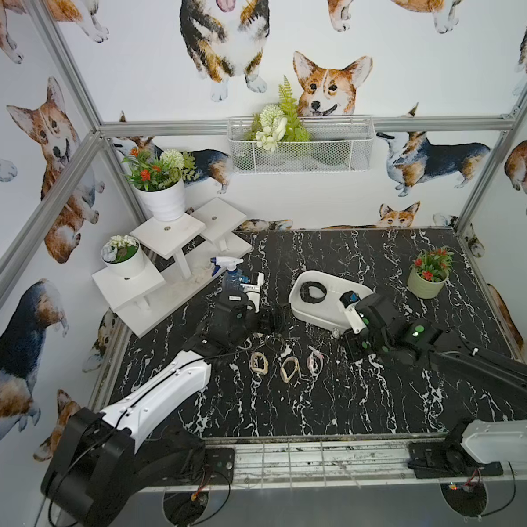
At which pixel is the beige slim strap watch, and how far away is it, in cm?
(287, 378), 85.9 cm
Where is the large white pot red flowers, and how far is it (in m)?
(158, 181), 0.853 m
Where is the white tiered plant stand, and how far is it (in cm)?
(185, 246), 91.3 cm
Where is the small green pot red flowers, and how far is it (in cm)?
(428, 274), 98.0 cm
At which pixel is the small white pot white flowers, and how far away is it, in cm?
(123, 255), 85.9 cm
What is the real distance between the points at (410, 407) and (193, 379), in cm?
58.0
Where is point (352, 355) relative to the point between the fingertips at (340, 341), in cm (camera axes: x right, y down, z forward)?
1.1, 0.4, -11.1
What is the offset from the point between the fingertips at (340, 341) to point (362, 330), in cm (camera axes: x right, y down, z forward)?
3.5, -4.8, -9.9
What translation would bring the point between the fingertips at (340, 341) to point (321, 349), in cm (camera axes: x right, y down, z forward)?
-3.8, 5.2, 11.2
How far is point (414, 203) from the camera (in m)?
1.204
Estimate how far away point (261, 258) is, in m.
1.162
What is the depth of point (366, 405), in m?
0.841
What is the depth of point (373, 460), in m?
0.773
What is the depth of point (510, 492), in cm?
72.2
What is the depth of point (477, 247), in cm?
119.8
